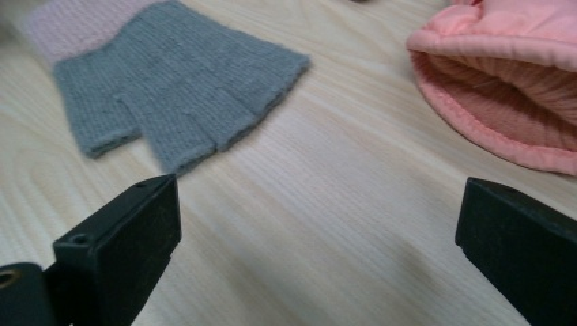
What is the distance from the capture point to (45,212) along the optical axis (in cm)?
13.0

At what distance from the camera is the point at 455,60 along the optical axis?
0.132m

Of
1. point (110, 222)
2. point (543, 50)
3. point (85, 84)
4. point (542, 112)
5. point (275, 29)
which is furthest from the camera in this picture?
point (275, 29)

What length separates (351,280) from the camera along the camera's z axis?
0.359 feet

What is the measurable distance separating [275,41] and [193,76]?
0.181ft

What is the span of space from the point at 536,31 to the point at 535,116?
0.036 m

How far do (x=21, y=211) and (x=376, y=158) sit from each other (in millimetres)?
161

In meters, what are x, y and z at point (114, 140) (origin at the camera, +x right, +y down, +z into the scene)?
(-0.084, -0.011, 0.143)

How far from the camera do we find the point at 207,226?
0.404 feet

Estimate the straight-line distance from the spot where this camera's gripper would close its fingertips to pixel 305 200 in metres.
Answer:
0.017

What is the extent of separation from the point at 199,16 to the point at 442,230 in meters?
0.182

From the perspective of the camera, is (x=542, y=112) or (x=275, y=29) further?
(x=275, y=29)

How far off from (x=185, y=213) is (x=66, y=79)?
0.113 m

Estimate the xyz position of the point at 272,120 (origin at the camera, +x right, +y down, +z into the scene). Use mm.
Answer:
(-8, -22, 150)

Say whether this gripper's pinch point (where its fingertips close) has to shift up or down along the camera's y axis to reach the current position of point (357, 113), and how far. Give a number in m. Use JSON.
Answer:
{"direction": "up", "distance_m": 0.031}

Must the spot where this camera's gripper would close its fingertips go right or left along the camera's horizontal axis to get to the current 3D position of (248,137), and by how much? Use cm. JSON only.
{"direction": "left", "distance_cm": 2.8}

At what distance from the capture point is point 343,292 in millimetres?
108

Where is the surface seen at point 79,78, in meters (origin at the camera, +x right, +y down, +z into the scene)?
(-0.116, -0.047, 0.163)

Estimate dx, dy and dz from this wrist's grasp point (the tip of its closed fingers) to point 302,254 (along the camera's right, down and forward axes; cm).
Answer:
(-0.3, 2.9, 0.3)

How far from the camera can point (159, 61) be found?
164 mm

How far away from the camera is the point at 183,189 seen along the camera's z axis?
13.3 cm

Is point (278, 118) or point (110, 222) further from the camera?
point (278, 118)

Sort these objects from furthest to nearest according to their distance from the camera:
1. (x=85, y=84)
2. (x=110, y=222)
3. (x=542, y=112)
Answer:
1. (x=85, y=84)
2. (x=542, y=112)
3. (x=110, y=222)

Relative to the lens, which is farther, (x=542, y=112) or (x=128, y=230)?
(x=542, y=112)

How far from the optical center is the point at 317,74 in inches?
6.47

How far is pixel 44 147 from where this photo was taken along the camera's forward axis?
0.148m

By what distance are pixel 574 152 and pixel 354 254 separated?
0.336ft
